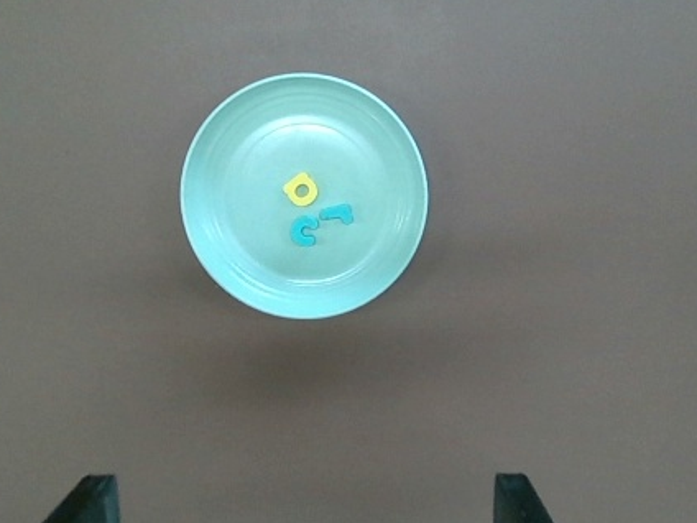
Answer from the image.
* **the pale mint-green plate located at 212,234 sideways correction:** left by 10 cm
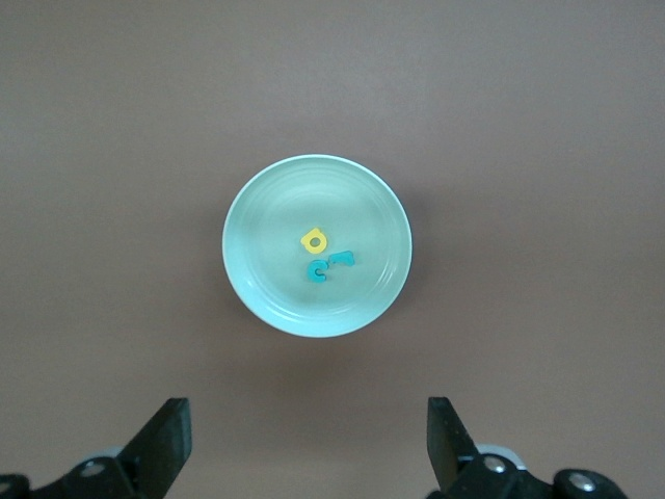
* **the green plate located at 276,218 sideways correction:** left by 5 cm
